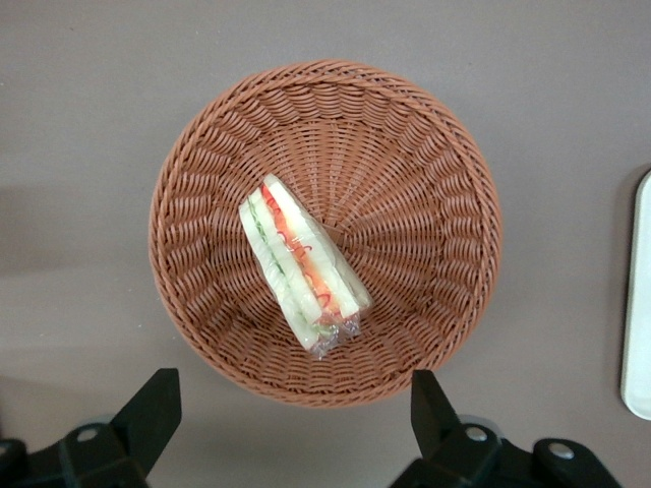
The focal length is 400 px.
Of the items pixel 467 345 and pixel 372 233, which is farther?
pixel 467 345

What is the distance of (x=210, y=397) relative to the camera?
0.41 meters

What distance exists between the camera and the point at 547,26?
0.34m

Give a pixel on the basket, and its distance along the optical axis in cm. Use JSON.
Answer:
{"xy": [427, 203], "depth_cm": 36.0}

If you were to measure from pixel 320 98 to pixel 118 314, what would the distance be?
0.29 metres

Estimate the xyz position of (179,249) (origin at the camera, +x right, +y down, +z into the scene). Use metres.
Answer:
(-0.130, 0.000, 0.345)

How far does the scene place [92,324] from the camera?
39.9cm

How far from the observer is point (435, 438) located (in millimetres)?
115

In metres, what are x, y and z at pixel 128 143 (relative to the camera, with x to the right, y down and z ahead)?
(-0.184, -0.098, 0.363)

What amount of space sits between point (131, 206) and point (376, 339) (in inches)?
10.53

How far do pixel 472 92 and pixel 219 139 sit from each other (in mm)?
226

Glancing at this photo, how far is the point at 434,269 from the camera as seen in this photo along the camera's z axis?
37.2 centimetres

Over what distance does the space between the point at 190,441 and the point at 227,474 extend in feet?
0.18

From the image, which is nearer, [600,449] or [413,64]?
[413,64]

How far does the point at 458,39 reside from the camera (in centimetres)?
34.2

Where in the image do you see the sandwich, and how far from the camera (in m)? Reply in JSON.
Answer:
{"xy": [302, 266], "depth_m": 0.283}

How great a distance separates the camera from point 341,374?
1.212ft

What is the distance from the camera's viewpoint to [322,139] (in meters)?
0.35

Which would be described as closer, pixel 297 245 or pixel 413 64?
pixel 297 245
